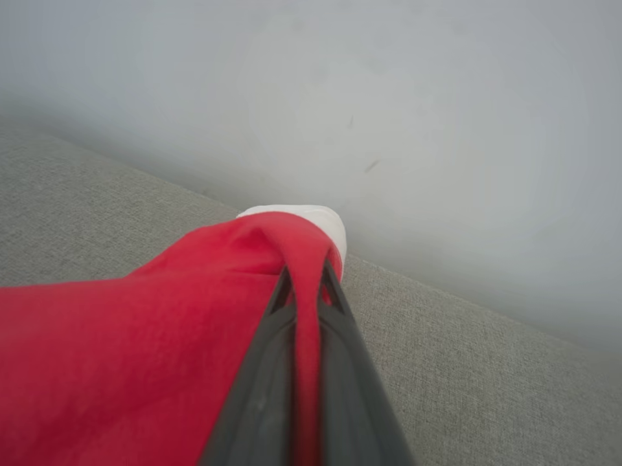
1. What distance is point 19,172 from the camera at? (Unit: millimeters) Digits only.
173
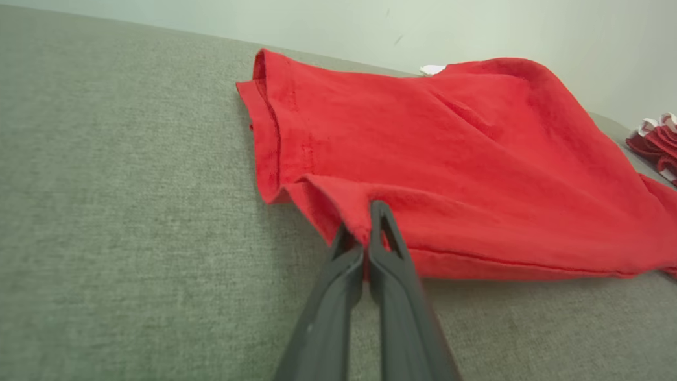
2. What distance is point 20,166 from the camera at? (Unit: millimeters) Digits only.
137
